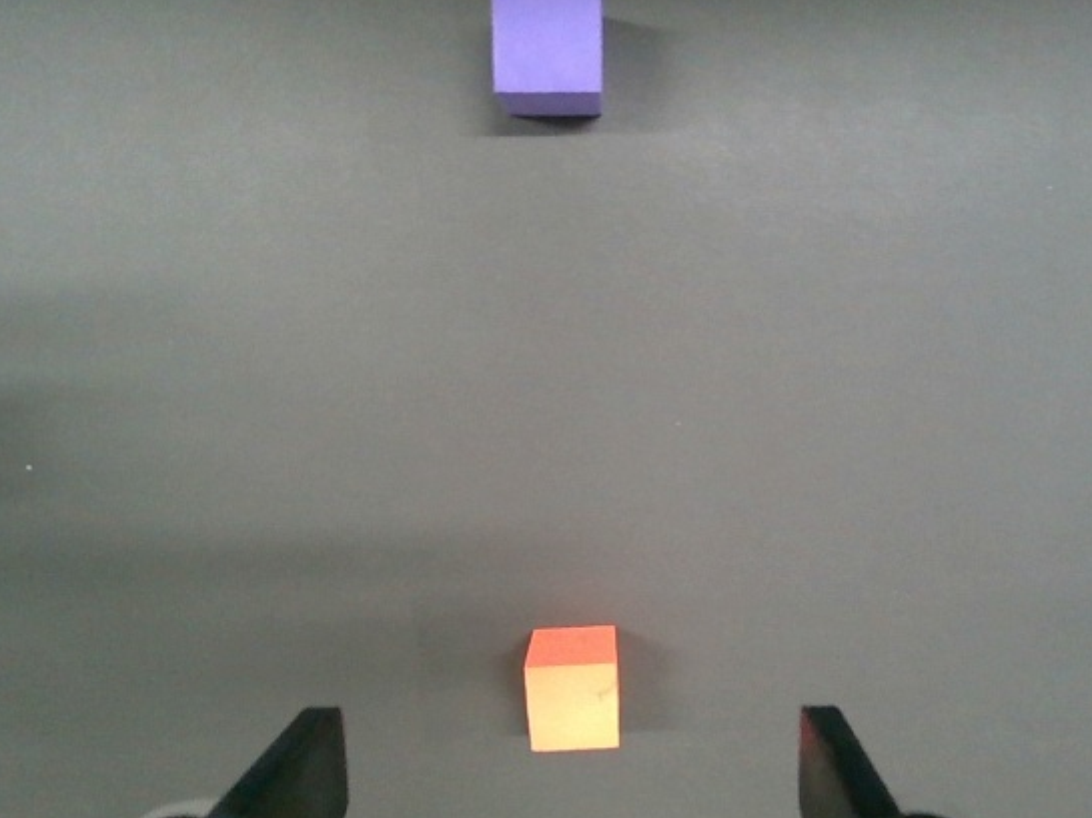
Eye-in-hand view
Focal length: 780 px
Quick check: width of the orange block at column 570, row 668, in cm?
About 6.1cm.
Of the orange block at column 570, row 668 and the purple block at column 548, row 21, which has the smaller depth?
The purple block.
